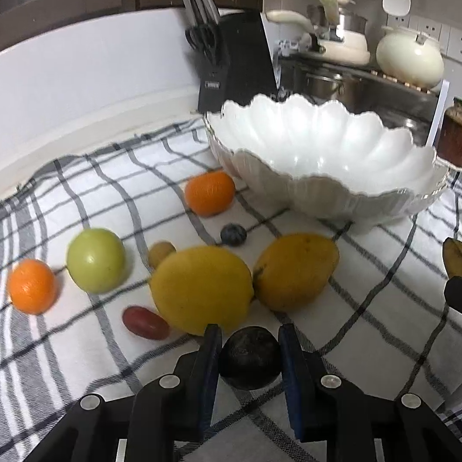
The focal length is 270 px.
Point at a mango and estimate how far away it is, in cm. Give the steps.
Position in the image: (296, 271)
Edges: (263, 250), (324, 288)
Size in the image = sqrt((324 - 263)**2 + (288 - 250)**2) = 72 px
Actual size ~ 4.8 cm
Depth = focal length * actual size / size in the image = 270 * 4.8 / 72 = 18.0 cm
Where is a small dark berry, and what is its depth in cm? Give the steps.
Position in the image: (233, 234)
Edges: (219, 234), (247, 236)
Size in the image = sqrt((247 - 219)**2 + (236 - 234)**2) = 28 px
Actual size ~ 2.3 cm
Depth = focal length * actual size / size in the image = 270 * 2.3 / 28 = 22.2 cm
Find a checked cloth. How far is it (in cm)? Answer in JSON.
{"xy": [375, 299], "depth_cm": 19.2}
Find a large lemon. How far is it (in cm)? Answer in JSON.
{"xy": [201, 289], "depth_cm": 14.0}
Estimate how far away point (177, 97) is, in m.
0.47
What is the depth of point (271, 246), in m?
0.19
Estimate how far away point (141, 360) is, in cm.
15.4
